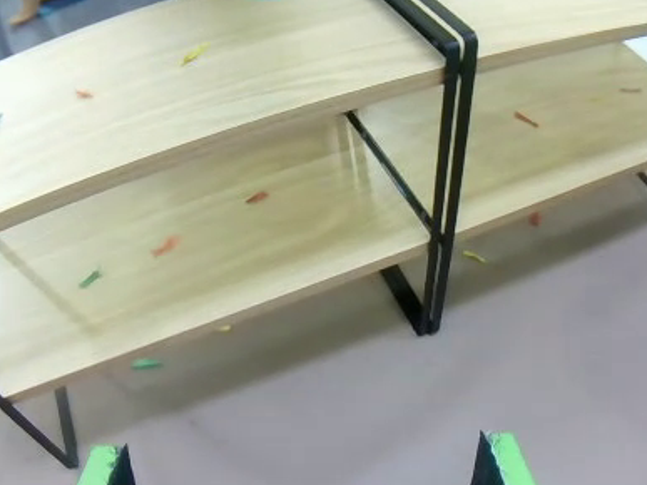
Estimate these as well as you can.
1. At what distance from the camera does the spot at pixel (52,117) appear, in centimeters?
38.1cm
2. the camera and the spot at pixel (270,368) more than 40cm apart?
Yes
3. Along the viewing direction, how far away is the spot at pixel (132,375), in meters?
0.632m
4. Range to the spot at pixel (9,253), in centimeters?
54.7cm
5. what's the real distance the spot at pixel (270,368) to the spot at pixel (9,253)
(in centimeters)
29.6cm
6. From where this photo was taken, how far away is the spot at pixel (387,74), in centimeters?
38.1cm
